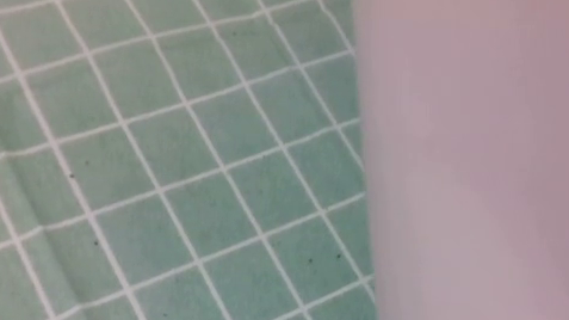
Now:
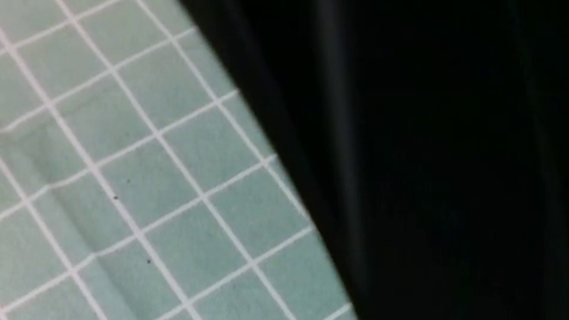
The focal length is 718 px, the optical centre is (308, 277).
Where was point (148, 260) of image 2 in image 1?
[95, 242]
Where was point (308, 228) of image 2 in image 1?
[257, 237]
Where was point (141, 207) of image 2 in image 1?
[96, 189]
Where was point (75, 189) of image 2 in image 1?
[32, 160]
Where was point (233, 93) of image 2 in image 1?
[203, 98]
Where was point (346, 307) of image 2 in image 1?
[284, 317]
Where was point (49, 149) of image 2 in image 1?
[12, 118]
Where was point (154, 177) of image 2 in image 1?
[114, 163]
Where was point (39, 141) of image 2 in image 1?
[3, 108]
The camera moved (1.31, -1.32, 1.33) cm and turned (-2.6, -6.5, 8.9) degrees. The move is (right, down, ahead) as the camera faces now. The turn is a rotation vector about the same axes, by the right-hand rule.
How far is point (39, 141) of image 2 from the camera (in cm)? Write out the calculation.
In image 1: (3, 108)
Lens distortion: small
Without the rotation = (3, 108) rotated by (2.6, 6.5, -8.9) degrees = (69, 123)
Disparity in x = 69 − 39 = 30 px
Pixels from centre = 69 − 308 = -239 px
Depth = (focal length × move right − pixels from centre × move ahead) / disparity = (718 × 1.31 − (-239) × 1.33) / 30 = (940.58 − (-317.87)) / 30 = 1258.45 / 30 = 41.9 cm
